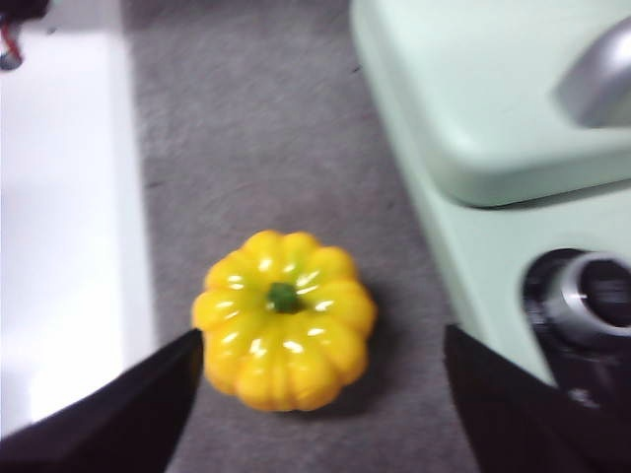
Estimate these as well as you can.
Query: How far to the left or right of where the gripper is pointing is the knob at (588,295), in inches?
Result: right by 3.8
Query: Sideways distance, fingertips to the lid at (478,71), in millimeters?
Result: right by 67
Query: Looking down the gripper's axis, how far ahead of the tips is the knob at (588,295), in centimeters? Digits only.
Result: 4.0
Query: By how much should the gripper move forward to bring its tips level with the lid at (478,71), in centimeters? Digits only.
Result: 10.3
